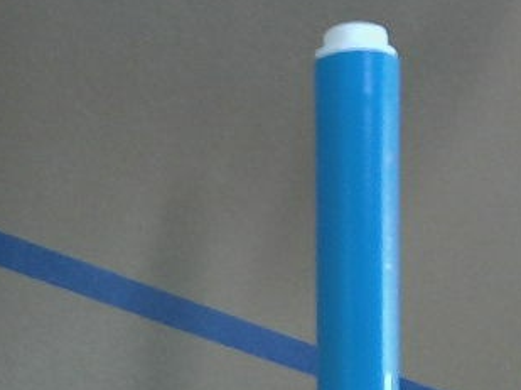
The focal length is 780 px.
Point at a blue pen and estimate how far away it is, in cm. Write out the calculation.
Position in the image: (358, 70)
Opposite edges: (319, 330), (397, 330)
Size in the image = 397 - 319 = 78 px
True size ~ 1.3 cm
Distance = focal length * true size / size in the image = 780 * 1.3 / 78 = 13.0 cm
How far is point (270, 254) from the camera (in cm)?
25.1
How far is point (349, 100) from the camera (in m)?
0.125
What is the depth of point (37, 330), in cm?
23.9
